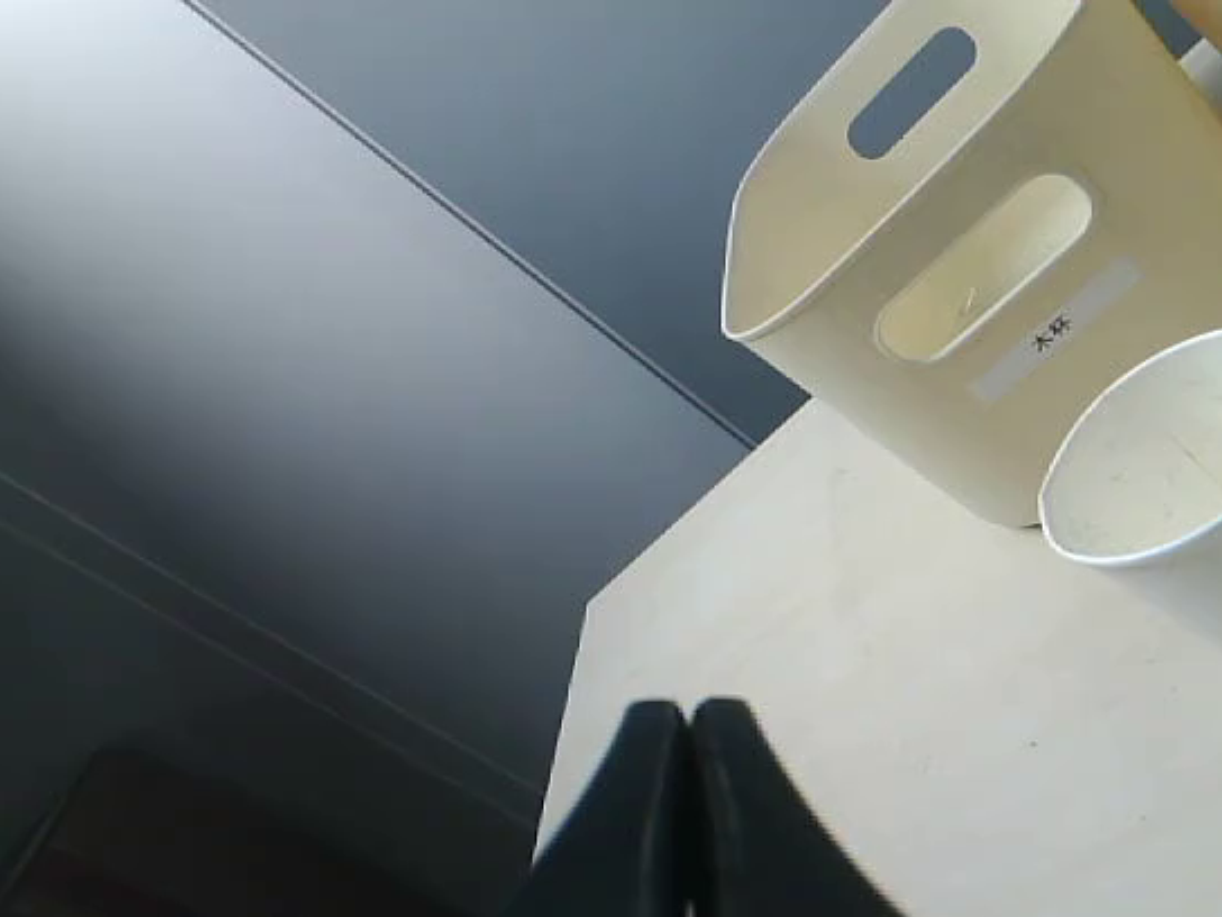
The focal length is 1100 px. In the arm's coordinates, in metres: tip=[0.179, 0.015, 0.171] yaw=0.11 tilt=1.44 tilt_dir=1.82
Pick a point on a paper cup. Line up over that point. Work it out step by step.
Paper cup: pixel (1214, 482)
Where the gripper would land: below the picture
Error right in the picture ≈ 0.048 m
Error up in the picture ≈ 0.200 m
Picture right, in the arm's axes = (cos(yaw), sin(yaw)) = (cos(0.11), sin(0.11)) = (0.994, 0.110)
Picture up, in the arm's axes = (-sin(yaw), cos(yaw)) = (-0.110, 0.994)
Move = error right * picture right + error up * picture up = 0.048 * (0.994, 0.110) + 0.200 * (-0.110, 0.994) = (0.026, 0.204) m
New position = tip + move = (0.179, 0.015) + (0.026, 0.204) = (0.205, 0.219) m
Length of the move = sqrt(0.026^2 + 0.204^2) = 0.206 m
Lined up to begin with (within 0.02 m)? 0.206 >= 0.02, so no
